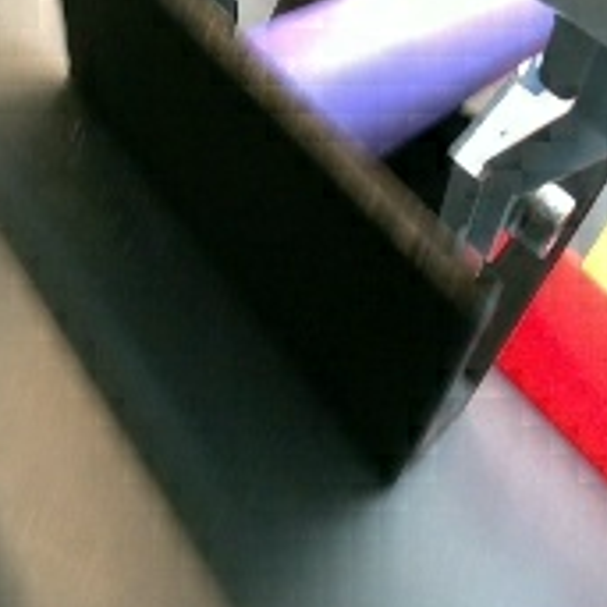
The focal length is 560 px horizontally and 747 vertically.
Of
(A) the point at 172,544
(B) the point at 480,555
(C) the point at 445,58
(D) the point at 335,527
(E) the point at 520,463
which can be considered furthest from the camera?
(E) the point at 520,463

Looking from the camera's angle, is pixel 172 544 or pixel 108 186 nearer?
pixel 172 544

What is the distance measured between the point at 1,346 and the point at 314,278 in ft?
0.17

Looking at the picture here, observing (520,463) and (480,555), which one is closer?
(480,555)

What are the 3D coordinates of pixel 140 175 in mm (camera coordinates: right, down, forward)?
(-40, -24, 134)

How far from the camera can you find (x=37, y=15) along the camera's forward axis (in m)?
0.17

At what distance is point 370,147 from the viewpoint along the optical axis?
0.13m

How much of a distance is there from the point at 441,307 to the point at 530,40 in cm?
11.4

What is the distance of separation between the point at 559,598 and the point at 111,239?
0.11m

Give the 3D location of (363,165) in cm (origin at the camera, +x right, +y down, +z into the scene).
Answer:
(0.9, -1.6, 8.6)

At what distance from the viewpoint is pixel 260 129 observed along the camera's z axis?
95mm

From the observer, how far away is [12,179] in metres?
0.10

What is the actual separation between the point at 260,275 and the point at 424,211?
0.08 metres

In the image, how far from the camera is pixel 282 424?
3.96 inches

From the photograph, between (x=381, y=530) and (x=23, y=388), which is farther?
(x=381, y=530)

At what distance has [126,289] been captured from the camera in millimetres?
97

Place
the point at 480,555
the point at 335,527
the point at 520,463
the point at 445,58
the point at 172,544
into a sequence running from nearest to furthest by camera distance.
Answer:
1. the point at 172,544
2. the point at 335,527
3. the point at 480,555
4. the point at 445,58
5. the point at 520,463

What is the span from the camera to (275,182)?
0.321 ft

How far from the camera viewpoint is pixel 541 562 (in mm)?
136

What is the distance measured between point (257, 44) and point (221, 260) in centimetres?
3.9

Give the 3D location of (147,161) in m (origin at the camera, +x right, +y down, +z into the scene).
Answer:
(-0.037, -0.026, 0.130)

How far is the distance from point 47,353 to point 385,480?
66mm

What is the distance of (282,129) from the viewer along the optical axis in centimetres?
9.1
